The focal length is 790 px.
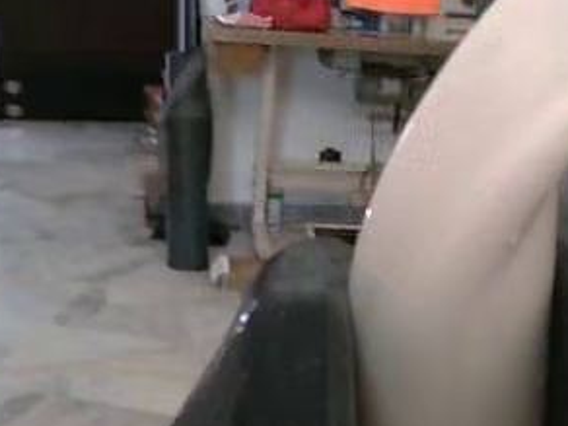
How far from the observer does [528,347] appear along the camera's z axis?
7.3 cm

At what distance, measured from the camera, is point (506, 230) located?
0.219 feet

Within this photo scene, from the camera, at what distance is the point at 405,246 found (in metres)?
0.072

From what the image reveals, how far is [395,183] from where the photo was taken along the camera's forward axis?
0.251ft

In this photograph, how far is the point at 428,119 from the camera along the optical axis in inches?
2.92

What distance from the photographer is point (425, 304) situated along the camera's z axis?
7.0cm

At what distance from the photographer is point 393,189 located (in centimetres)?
7.7

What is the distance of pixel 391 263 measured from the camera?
7.3 centimetres
